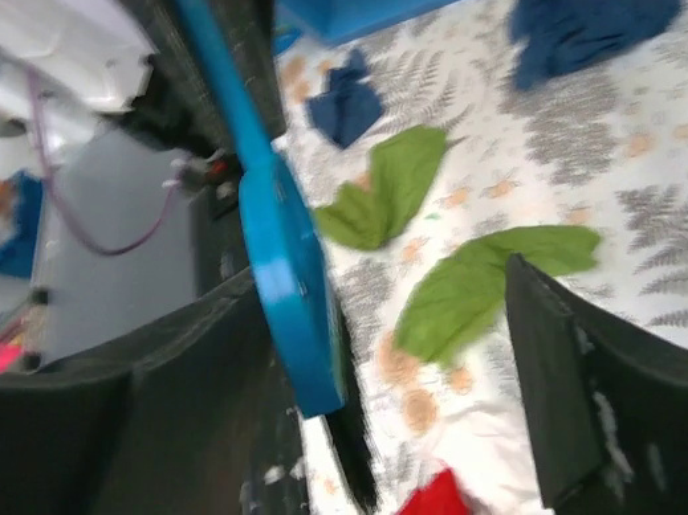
The side-to-side move that centers the gripper on the thin blue hand brush at [305, 317] is 17 mm to the left.
The distance between the camera and the thin blue hand brush at [305, 317] comes out to 105 mm.
